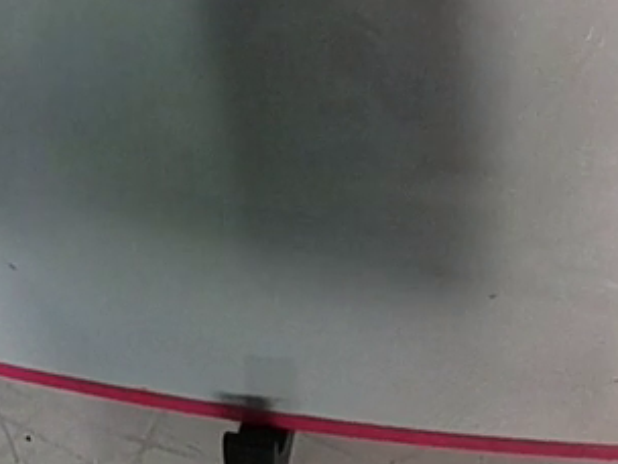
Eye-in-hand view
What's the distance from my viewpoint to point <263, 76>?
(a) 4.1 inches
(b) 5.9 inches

a

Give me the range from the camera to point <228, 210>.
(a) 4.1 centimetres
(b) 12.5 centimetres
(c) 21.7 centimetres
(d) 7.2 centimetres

b

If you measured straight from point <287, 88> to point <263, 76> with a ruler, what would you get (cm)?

0.4 centimetres.

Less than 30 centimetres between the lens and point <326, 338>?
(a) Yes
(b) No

a

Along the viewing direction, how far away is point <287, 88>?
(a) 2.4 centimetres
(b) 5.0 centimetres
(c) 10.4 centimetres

c

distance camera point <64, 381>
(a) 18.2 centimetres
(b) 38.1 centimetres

a

